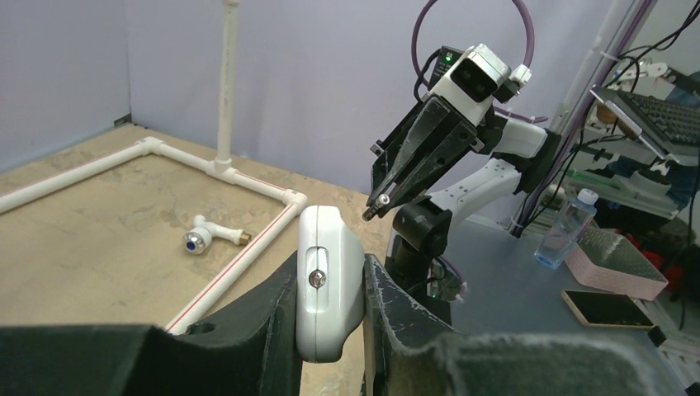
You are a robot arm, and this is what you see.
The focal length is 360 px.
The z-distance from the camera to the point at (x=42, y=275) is 18.5 inches.
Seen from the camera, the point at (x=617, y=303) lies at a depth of 27.5 inches.
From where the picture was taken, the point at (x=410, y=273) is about 23.7 inches away.
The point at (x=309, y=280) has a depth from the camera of 4.1 inches.
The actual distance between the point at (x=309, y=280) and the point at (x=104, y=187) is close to 28.1 inches.
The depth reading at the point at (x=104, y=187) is 25.7 inches.
